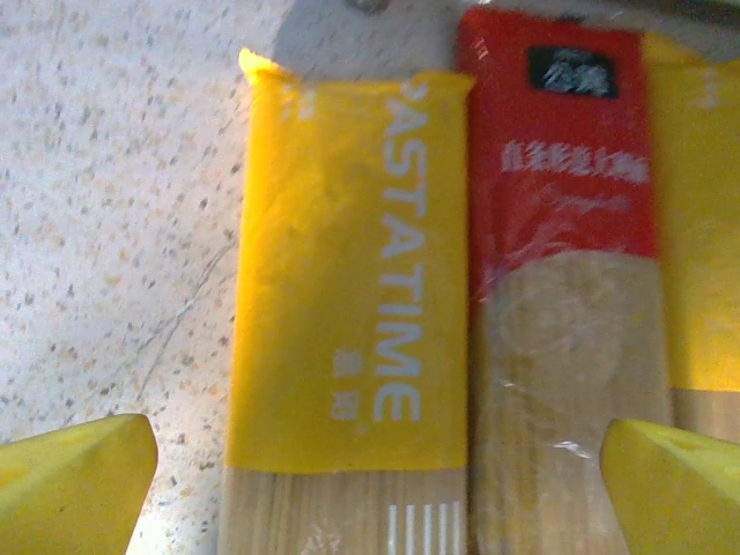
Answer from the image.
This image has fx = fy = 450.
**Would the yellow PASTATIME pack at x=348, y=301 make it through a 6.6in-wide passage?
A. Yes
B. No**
A.

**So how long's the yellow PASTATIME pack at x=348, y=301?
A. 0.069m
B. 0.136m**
B.

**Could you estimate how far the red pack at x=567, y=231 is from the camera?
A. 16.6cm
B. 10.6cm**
A.

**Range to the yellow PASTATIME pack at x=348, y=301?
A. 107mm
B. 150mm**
B.

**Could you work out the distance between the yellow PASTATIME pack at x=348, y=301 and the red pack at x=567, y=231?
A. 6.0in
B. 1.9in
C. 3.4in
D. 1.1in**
C.

